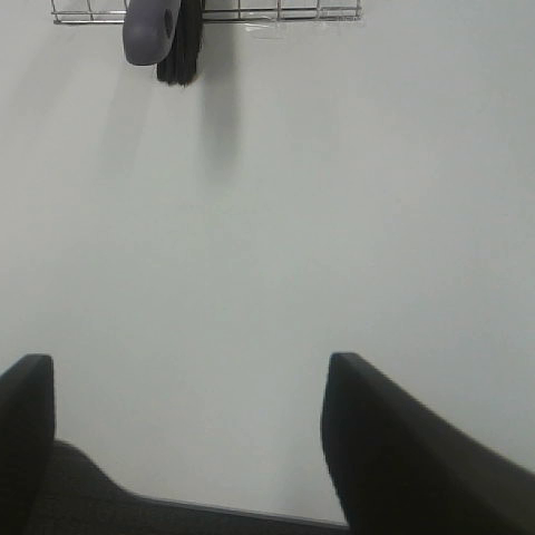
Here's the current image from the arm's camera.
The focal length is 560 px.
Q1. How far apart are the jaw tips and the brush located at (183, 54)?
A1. Measured at the fingertips, my distance to the brush located at (183, 54) is 425 mm.

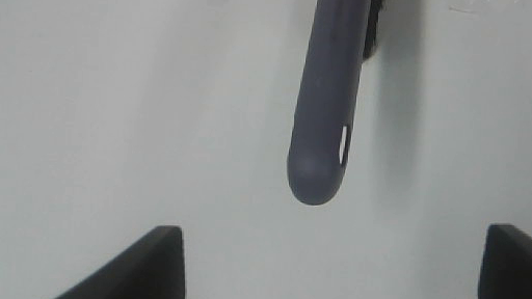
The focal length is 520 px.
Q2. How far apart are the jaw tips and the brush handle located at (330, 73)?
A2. Measured at the fingertips, my distance to the brush handle located at (330, 73) is 147 mm.

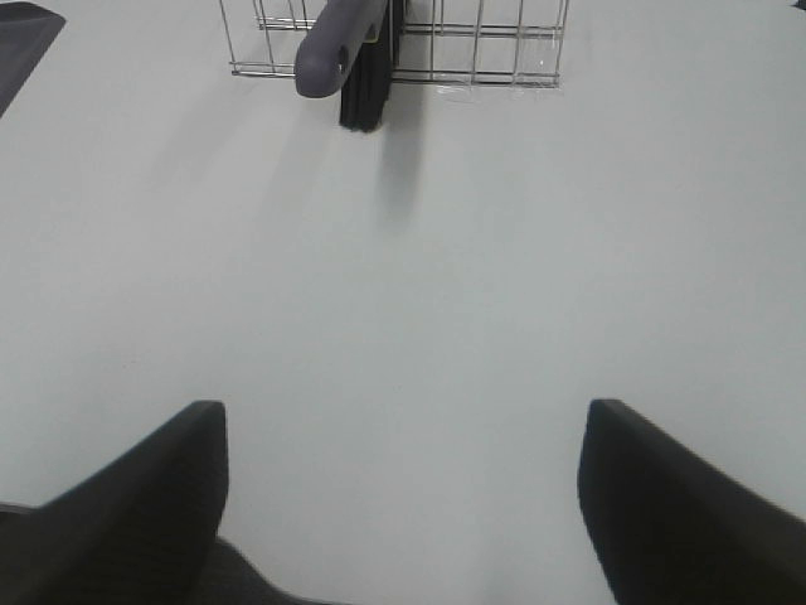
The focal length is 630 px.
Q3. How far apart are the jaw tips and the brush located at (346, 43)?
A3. Measured at the fingertips, my distance to the brush located at (346, 43) is 308 mm.

